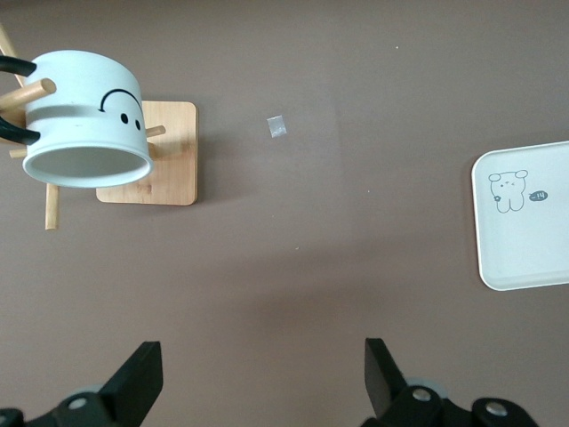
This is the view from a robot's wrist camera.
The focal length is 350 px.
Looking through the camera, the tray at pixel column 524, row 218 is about 0.533 m away.
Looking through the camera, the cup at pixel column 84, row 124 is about 0.255 m away.
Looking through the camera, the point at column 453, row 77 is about 0.519 m away.
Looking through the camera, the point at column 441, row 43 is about 0.515 m away.
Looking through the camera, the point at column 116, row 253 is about 0.564 m away.
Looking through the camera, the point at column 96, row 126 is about 0.259 m away.
